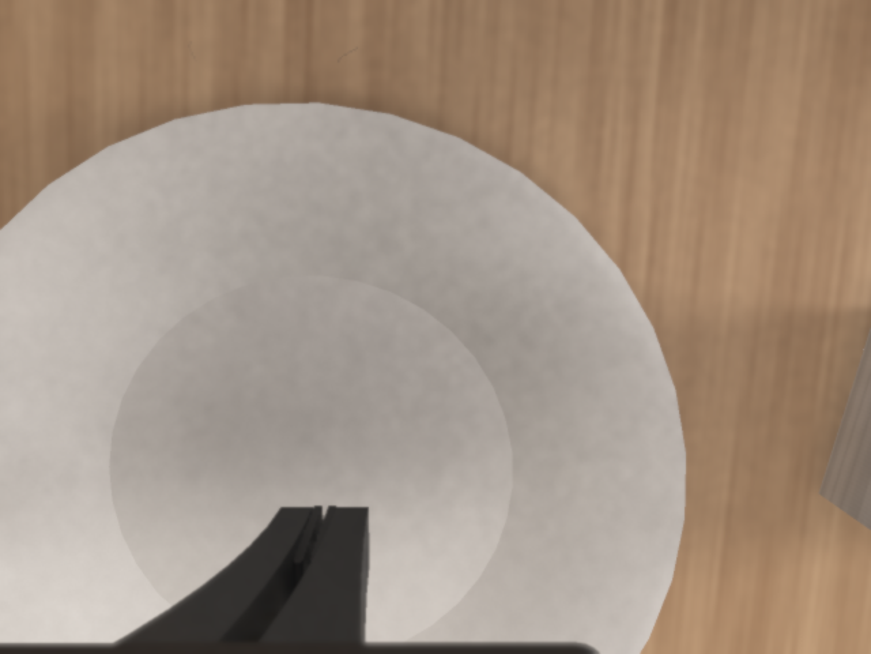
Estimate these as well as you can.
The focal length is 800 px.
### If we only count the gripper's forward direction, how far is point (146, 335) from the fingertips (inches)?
1.8 in

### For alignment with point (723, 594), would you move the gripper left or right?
Right

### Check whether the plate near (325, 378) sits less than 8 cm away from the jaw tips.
Yes

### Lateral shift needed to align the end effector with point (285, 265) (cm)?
Left: 1.6 cm

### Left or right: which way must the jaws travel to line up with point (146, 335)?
Left

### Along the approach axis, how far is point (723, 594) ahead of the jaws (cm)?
5.4 cm

